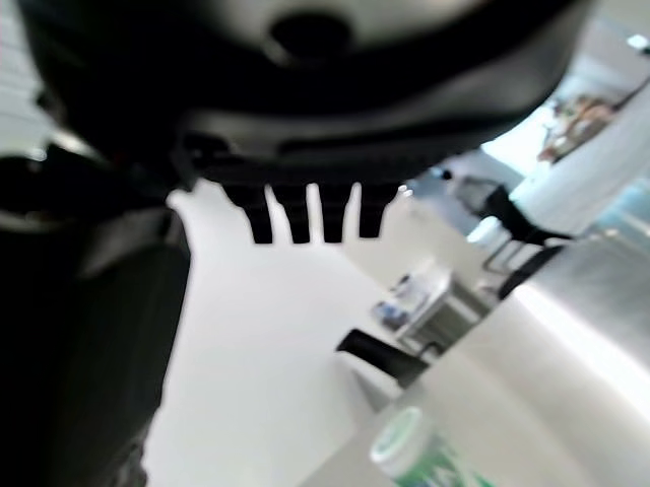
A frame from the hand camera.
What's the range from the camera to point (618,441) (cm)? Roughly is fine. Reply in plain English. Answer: About 21 centimetres.
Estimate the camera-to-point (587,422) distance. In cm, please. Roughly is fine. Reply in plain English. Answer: It's about 25 centimetres away.
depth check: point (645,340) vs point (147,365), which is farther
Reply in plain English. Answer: That's point (645,340).
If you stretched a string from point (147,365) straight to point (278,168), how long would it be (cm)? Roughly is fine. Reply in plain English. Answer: It comes to 6 centimetres.
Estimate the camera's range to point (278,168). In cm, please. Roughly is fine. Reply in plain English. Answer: It's about 7 centimetres away.
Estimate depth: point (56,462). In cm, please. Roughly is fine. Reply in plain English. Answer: 6 centimetres.
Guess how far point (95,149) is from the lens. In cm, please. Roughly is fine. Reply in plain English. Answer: I'd say 6 centimetres.
